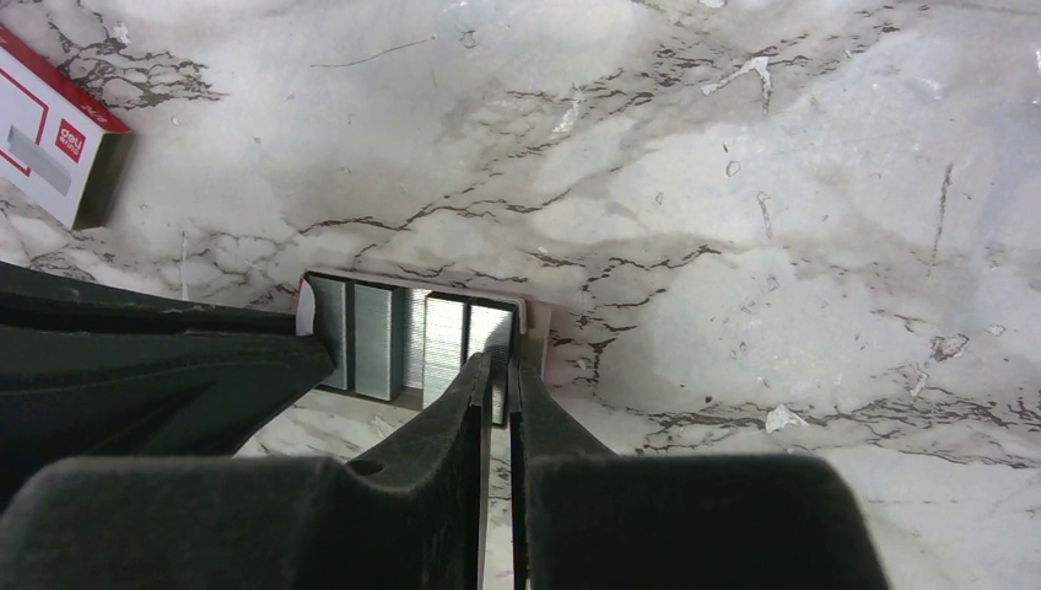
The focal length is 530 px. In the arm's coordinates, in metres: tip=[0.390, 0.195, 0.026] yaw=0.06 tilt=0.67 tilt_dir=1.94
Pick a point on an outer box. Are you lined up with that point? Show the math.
Outer box: at (63, 135)
Where the gripper would land, going straight down: (515, 352)
Gap right in the picture ≈ -0.141 m
Gap up in the picture ≈ 0.066 m
Picture right, in the arm's axes = (cos(yaw), sin(yaw)) = (cos(0.06), sin(0.06)) = (0.998, 0.060)
Picture up, in the arm's axes = (-sin(yaw), cos(yaw)) = (-0.060, 0.998)
Move = gap right × picture right + gap up × picture up = -0.141 × (0.998, 0.060) + 0.066 × (-0.060, 0.998) = (-0.145, 0.057) m
Goal = tip + move = (0.390, 0.195) + (-0.145, 0.057) = (0.245, 0.252) m
Length of the move = √((-0.145)² + 0.057²) = 0.156 m
Lined up (within 0.02 m)? 0.156 ≥ 0.02, so no
